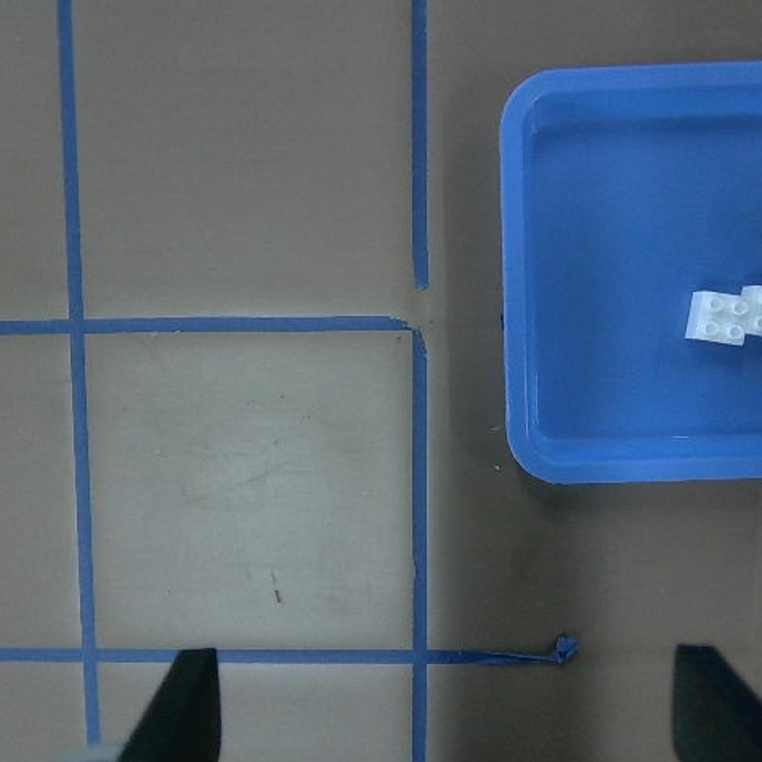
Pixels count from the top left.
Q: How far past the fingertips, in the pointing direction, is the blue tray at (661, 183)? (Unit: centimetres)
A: 36.3 centimetres
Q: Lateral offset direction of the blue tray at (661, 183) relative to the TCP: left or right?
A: right
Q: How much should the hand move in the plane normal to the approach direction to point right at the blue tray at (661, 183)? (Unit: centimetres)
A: 16.6 centimetres right / 15.6 centimetres up
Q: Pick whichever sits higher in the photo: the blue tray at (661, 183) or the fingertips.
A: the blue tray at (661, 183)
